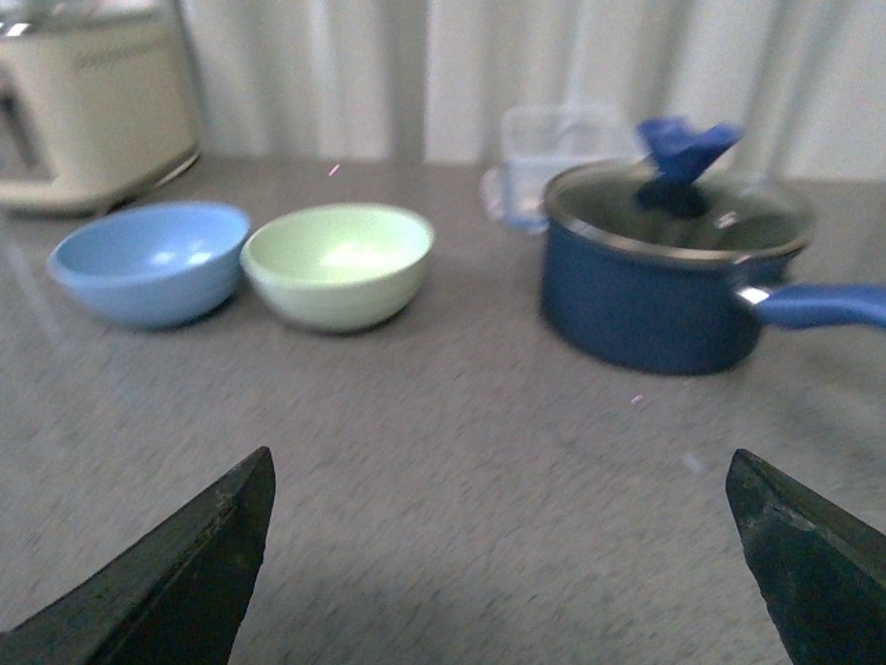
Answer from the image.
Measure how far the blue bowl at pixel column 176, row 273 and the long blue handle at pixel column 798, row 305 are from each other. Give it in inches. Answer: About 14.5 inches, straight-line.
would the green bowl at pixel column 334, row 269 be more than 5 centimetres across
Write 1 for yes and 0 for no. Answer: 1
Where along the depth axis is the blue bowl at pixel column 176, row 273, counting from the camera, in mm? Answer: It's roughly 363 millimetres from the lens.
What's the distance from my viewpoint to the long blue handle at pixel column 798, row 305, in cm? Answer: I'd say 28.1 centimetres.
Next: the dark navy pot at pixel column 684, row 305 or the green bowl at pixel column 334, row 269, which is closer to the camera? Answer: The dark navy pot sits closer.
